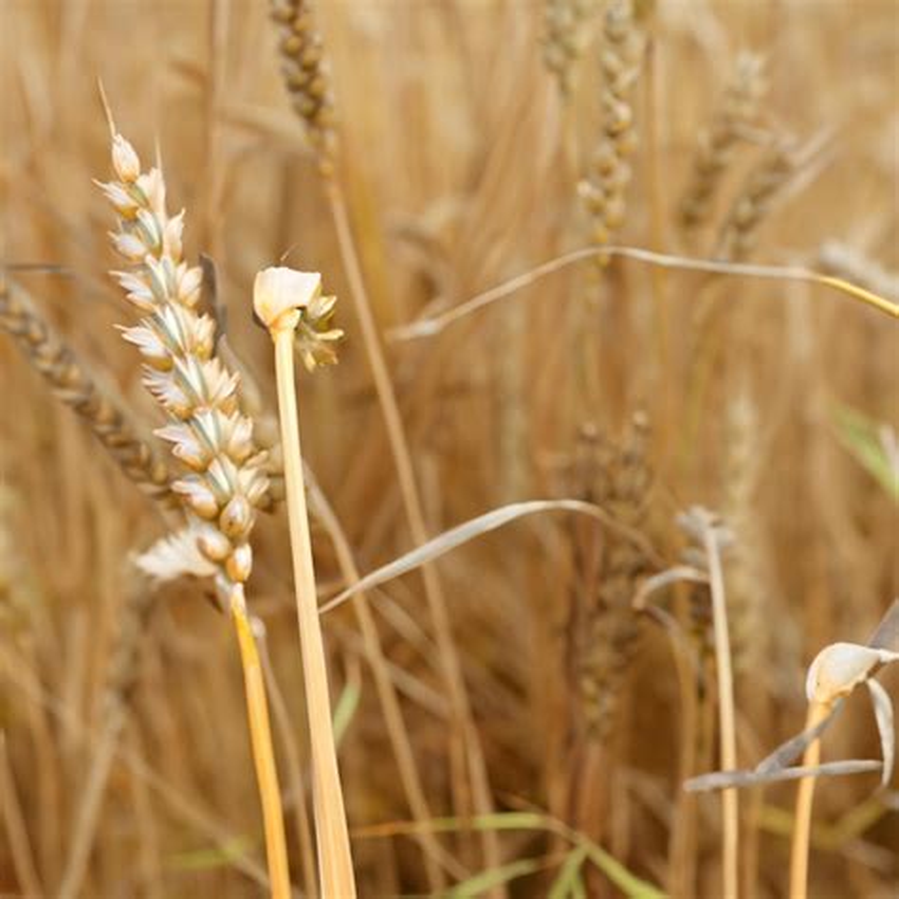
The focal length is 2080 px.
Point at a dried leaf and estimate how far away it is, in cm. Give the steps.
Pixel: (473, 533)
Endpoints: (321, 609), (598, 507)
Size in the image = sqrt((598 - 321)^2 + (609 - 507)^2) = 295 px
Real size ≈ 5.6 cm
Distance = focal length * real size / size in the image = 2080 * 5.6 / 295 = 39.5 cm
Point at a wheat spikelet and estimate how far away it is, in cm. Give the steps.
Pixel: (188, 374)
Endpoints: (116, 135), (238, 598)
Size in the image = sqrt((238 - 116)^2 + (598 - 135)^2) = 479 px
Real size ≈ 8.1 cm
Distance = focal length * real size / size in the image = 2080 * 8.1 / 479 = 35.2 cm
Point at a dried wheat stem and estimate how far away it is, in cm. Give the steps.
Pixel: (418, 528)
Endpoints: (332, 181), (497, 863)
Size in the image = sqrt((497 - 332)^2 + (863 - 181)^2) = 702 px
Real size ≈ 18.0 cm
Distance = focal length * real size / size in the image = 2080 * 18.0 / 702 = 53.3 cm
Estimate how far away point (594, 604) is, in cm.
52.1
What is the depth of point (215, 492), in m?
0.35
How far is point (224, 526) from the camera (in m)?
0.35
